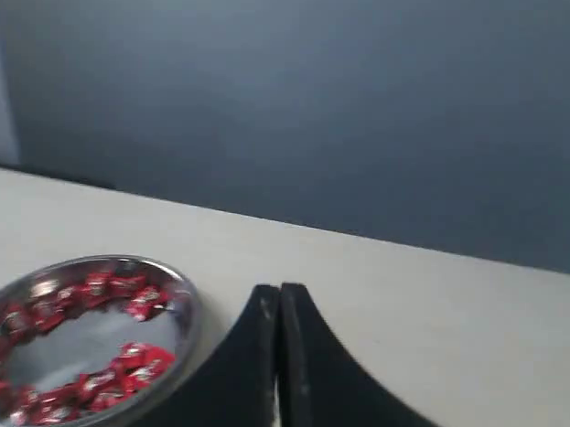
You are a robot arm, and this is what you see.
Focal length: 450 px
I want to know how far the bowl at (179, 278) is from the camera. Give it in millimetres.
504 mm
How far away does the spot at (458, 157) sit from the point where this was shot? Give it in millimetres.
788 mm
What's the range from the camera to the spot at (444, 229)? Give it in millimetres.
866 mm
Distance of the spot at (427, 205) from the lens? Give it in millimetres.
849 mm
